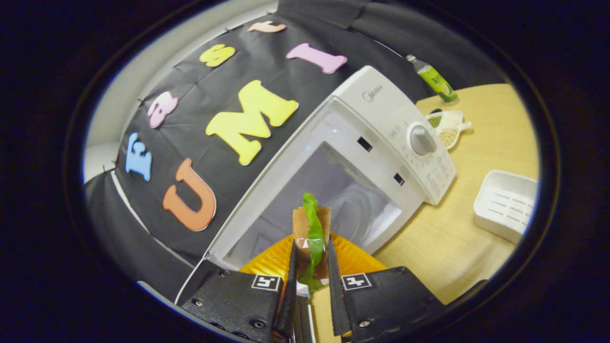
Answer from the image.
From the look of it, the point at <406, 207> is 8 inches from the camera.
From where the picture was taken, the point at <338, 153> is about 8 inches away.
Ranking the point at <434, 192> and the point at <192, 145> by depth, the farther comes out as the point at <192, 145>.
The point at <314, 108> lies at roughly 23 inches from the camera.
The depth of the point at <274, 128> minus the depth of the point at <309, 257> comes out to 19 inches.
